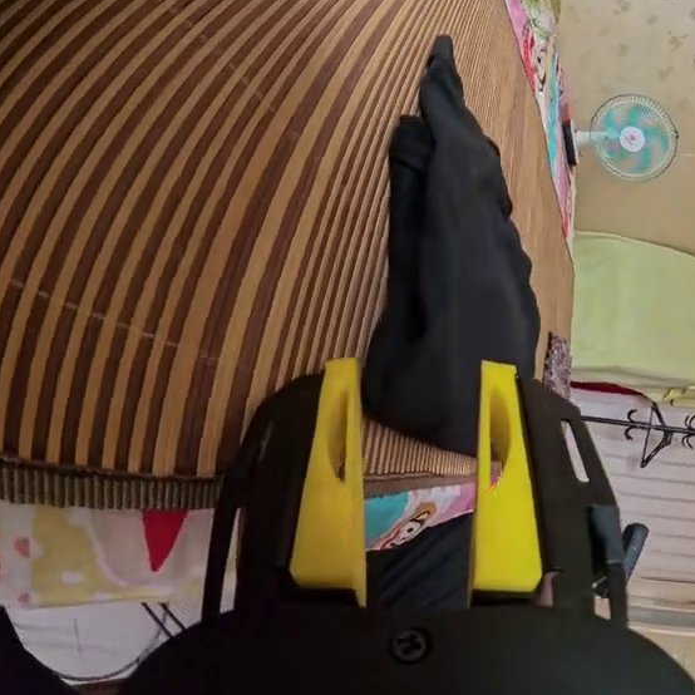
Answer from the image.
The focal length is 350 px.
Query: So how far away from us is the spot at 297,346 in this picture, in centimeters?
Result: approximately 17.5 cm
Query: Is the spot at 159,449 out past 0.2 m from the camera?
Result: no
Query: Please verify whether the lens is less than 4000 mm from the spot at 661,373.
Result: yes
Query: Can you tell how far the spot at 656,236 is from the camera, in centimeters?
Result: approximately 177.4 cm
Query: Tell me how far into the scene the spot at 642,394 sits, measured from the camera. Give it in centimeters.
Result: approximately 189.2 cm
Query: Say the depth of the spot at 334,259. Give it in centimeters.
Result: approximately 19.3 cm
